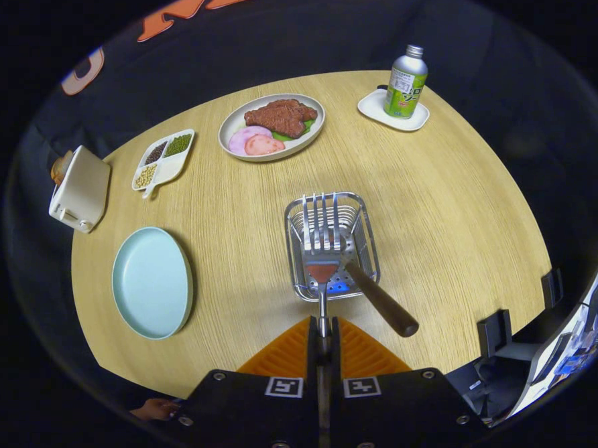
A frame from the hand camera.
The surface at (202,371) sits 24cm from the camera.
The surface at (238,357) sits 24cm from the camera.
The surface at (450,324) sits 21cm from the camera.
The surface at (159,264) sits 31cm from the camera.
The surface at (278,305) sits 26cm from the camera.
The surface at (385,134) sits 35cm from the camera.
